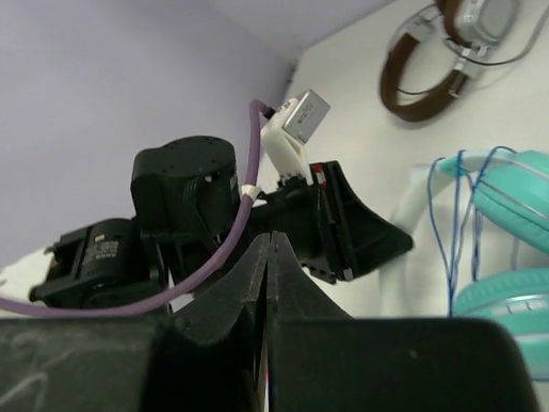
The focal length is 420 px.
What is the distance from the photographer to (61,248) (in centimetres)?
32.2

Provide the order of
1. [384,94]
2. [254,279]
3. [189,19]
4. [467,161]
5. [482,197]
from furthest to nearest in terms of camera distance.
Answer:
[189,19] → [384,94] → [467,161] → [482,197] → [254,279]

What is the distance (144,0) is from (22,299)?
0.717m

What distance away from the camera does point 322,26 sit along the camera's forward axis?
32.64 inches

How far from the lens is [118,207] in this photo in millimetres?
784

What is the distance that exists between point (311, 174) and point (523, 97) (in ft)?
0.849

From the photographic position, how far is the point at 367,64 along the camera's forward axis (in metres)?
0.687

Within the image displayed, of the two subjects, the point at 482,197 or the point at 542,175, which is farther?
the point at 482,197

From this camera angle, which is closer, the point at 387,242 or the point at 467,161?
the point at 467,161

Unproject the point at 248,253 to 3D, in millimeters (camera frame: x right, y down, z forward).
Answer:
(-7, 14, 123)

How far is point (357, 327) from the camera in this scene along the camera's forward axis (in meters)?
0.033

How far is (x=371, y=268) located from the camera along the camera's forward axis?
0.357 m

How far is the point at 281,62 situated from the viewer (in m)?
0.981

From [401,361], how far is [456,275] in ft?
1.331

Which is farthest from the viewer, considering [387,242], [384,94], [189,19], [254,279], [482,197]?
[189,19]

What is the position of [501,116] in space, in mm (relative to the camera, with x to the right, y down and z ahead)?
(239, -94, 431)

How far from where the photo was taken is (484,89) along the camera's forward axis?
1.524ft

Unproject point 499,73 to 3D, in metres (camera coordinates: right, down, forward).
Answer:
(0.251, -0.148, 0.455)

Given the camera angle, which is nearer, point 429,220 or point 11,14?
point 429,220

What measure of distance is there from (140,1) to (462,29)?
63.4cm

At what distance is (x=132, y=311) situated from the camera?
11.12 inches

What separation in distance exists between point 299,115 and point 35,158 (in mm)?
583

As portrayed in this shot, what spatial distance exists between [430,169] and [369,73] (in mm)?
372
